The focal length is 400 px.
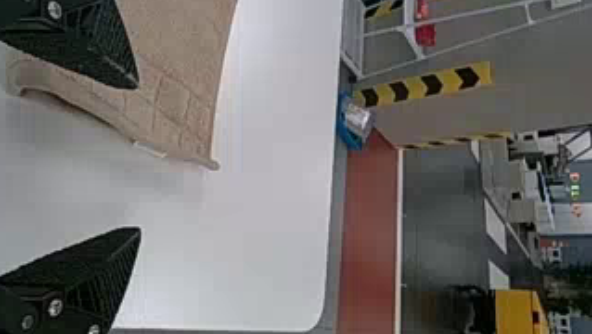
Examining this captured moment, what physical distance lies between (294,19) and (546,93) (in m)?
2.202

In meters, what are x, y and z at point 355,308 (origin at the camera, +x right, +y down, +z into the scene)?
(0.347, 0.834, 2.396)

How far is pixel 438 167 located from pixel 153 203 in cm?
423.1

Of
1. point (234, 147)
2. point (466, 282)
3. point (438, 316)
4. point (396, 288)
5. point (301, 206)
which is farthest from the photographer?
point (466, 282)

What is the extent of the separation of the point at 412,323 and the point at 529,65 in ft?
6.710

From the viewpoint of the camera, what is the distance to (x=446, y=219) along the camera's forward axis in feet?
14.064

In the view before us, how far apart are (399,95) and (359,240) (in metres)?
0.917

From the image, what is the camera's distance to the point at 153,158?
303 millimetres

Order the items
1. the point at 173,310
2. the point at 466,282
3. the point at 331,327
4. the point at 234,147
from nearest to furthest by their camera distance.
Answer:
the point at 173,310 → the point at 234,147 → the point at 331,327 → the point at 466,282

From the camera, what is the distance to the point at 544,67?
1.996m

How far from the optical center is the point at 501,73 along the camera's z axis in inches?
82.25

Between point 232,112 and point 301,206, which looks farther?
point 301,206

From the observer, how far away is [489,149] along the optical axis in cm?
637.4

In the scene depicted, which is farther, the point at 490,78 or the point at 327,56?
the point at 490,78

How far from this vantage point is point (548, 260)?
40.573ft

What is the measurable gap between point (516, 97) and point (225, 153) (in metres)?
2.330

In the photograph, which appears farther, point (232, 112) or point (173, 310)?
point (232, 112)

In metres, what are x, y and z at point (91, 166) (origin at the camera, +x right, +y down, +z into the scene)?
(-0.136, -0.001, 0.264)

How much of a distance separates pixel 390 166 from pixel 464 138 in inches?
22.27

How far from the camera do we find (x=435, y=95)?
7.573 ft

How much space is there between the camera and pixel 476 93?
2.283 metres

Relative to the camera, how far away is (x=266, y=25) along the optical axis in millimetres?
448

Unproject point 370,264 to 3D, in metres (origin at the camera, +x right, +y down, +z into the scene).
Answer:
(0.475, 0.626, 2.623)
